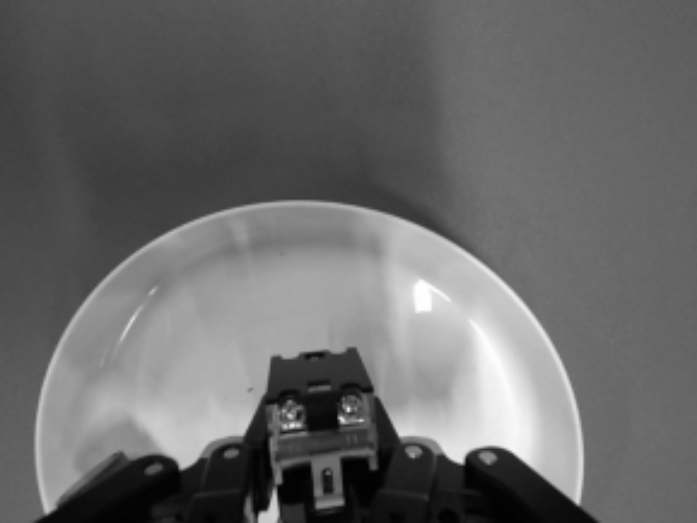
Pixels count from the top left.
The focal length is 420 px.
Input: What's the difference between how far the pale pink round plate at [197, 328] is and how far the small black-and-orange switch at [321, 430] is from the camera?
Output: 1.5 inches
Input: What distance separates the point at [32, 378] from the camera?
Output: 6.3 inches
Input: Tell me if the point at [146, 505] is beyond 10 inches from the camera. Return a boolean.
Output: false
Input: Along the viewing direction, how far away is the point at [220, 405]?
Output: 6.1 inches
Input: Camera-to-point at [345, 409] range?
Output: 4.6 inches
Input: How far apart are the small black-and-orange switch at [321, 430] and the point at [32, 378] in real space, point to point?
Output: 4.9 inches
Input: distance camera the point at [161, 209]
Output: 5.9 inches
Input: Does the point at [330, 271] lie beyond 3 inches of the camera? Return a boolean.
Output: true
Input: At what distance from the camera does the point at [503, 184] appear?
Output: 5.7 inches
